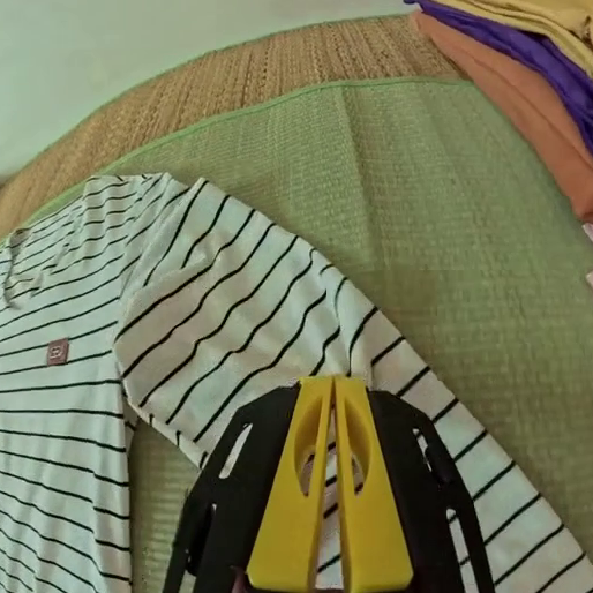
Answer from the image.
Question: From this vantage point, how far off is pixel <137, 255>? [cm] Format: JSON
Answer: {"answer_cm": 28.6}

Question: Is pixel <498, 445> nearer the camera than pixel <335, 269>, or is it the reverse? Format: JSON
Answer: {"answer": "pixel <498, 445>"}

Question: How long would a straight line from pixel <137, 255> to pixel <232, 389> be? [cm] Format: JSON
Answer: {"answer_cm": 17.3}

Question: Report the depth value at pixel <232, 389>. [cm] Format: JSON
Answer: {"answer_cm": 19.1}

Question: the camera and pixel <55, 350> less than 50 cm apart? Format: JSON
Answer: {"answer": true}

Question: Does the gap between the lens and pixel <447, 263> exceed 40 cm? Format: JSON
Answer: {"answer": false}

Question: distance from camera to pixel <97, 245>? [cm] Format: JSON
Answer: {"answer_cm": 32.5}

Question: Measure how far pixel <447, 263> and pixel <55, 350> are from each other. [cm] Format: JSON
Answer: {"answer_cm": 35.4}

